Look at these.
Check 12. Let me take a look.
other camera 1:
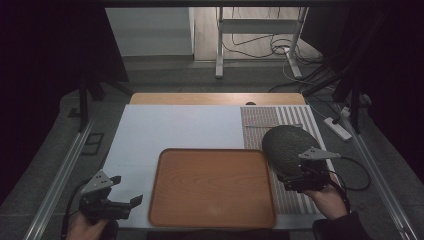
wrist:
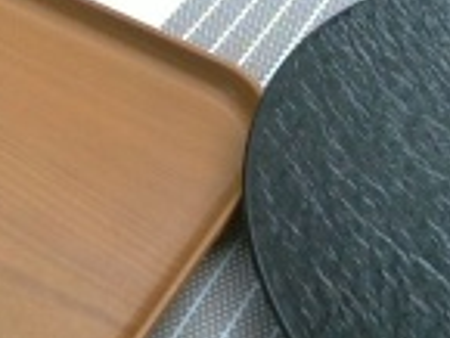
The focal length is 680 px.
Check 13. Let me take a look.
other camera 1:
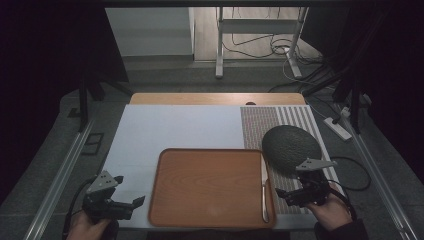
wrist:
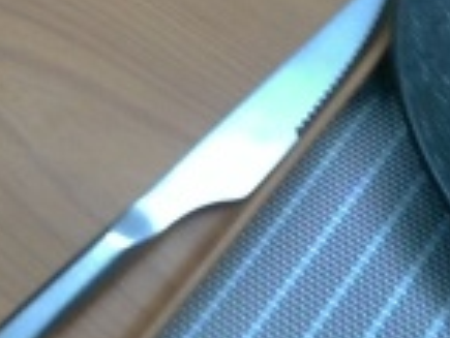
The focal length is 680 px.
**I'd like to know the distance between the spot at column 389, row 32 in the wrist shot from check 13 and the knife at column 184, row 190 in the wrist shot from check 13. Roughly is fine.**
Roughly 8 cm.

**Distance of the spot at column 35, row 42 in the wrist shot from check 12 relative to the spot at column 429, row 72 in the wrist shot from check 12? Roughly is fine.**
15 cm or so.

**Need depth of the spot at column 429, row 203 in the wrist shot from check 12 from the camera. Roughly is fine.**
The camera is 22 cm from the spot at column 429, row 203 in the wrist shot from check 12.

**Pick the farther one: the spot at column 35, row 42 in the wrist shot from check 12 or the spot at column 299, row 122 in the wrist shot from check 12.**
Farther: the spot at column 35, row 42 in the wrist shot from check 12

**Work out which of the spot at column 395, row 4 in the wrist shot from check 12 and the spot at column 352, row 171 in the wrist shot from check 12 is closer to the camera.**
Going with the spot at column 352, row 171 in the wrist shot from check 12.

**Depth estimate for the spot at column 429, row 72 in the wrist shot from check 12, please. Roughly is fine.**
The camera is 25 cm from the spot at column 429, row 72 in the wrist shot from check 12.

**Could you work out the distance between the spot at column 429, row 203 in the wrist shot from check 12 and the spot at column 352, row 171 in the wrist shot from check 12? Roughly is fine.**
Estimated: 3 cm.

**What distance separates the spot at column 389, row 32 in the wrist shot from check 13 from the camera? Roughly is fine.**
Maybe 21 cm.

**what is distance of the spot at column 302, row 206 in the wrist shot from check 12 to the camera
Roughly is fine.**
It's roughly 21 cm from the lens.

